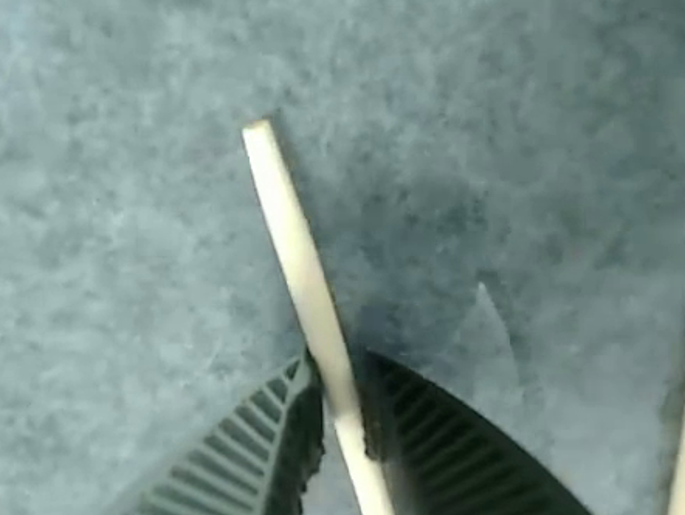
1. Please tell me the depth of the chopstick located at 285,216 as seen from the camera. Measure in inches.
It's 4.0 inches away.
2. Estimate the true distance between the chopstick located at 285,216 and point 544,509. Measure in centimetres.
Roughly 5.2 centimetres in a straight line.
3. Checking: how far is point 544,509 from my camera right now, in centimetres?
The depth is 8.6 centimetres.
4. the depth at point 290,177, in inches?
The depth is 3.9 inches.
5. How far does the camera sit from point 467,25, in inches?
The depth is 3.4 inches.
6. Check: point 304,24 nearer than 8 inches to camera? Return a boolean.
True
